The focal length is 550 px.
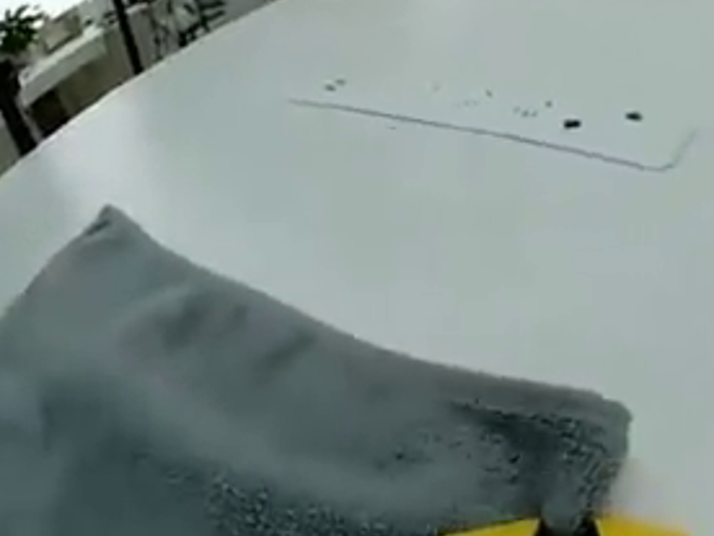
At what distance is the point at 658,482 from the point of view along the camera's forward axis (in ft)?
0.385

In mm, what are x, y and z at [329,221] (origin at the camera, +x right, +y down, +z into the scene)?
(-13, -22, 259)

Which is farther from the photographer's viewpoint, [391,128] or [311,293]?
[391,128]

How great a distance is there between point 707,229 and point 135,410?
22.7 centimetres

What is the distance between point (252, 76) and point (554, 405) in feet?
1.506

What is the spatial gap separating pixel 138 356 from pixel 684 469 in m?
0.201

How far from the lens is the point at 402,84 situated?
0.365m

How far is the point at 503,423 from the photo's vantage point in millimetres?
130

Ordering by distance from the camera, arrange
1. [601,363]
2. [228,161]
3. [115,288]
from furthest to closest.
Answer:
[228,161]
[115,288]
[601,363]

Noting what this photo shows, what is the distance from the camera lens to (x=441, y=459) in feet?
0.434

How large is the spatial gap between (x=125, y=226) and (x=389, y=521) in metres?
0.255

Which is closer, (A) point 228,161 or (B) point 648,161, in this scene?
(B) point 648,161

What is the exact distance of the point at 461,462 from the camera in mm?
129

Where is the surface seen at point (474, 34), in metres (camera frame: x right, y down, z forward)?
(0.086, -0.192, 0.415)

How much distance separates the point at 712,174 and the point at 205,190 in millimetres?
283

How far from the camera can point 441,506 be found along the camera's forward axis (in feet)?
0.400

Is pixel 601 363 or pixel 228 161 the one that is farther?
pixel 228 161

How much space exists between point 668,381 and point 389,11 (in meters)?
0.523

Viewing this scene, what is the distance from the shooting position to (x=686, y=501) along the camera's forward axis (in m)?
0.110

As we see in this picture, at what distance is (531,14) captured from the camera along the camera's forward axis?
1.400ft

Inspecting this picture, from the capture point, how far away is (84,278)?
0.933ft

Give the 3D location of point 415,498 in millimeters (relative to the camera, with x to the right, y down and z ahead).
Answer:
(12, 56, 127)

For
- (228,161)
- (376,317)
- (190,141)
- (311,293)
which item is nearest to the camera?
(376,317)
